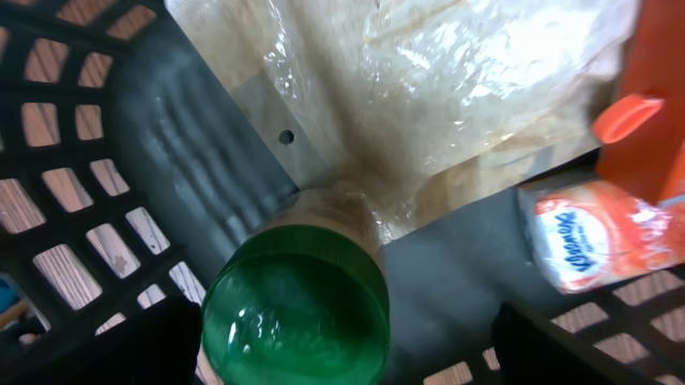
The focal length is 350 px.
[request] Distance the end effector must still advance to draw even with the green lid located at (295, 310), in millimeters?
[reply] 11 millimeters ahead.
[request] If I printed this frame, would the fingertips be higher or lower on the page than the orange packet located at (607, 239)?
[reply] The fingertips are lower in the frame.
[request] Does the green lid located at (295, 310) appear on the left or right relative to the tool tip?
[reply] Pretty sure it's left.
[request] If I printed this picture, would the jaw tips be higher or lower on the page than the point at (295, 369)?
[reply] In the picture, the jaw tips appear higher than the point at (295, 369).
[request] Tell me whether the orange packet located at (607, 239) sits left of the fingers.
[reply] no
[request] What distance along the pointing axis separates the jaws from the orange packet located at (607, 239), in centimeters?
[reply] 5.9 centimeters more.
